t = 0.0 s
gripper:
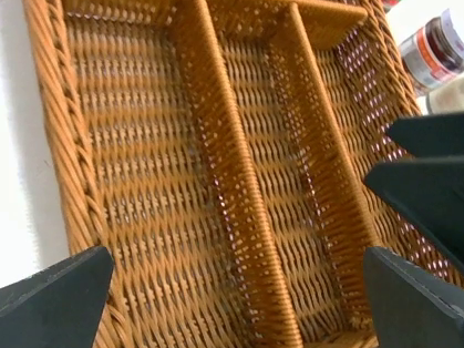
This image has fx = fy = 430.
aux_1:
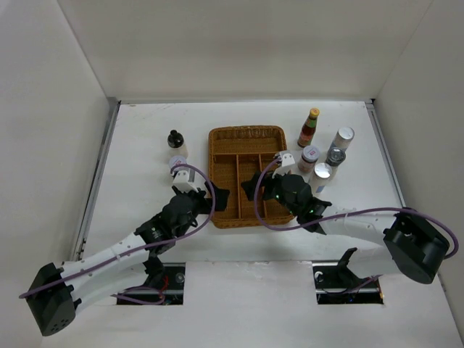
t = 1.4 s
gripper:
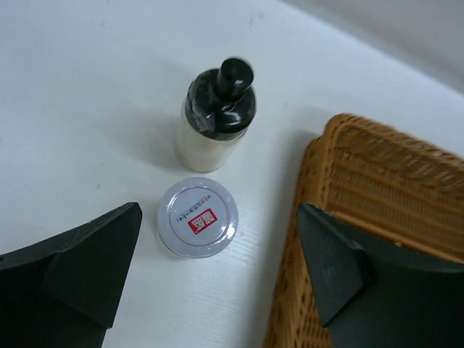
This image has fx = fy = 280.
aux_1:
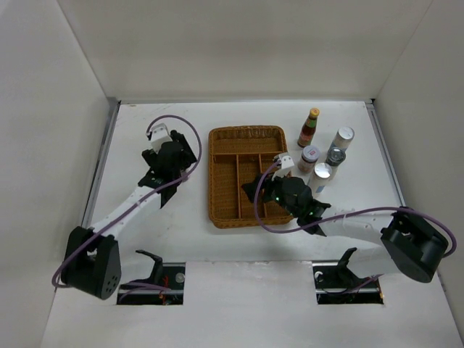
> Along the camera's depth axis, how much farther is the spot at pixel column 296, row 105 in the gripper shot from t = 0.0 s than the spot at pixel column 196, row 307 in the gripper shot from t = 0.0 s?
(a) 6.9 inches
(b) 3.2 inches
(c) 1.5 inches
b
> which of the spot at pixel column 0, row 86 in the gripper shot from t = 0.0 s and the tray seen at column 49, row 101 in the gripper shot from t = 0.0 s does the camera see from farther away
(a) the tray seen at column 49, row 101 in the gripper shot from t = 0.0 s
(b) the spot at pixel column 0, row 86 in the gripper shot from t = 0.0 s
b
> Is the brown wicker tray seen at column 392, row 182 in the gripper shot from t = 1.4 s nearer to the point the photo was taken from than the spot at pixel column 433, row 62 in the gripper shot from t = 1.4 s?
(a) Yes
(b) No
a
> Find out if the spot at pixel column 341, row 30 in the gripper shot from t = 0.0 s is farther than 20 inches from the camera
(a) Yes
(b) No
b
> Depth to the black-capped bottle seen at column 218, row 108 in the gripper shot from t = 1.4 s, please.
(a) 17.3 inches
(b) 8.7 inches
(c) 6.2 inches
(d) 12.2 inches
b
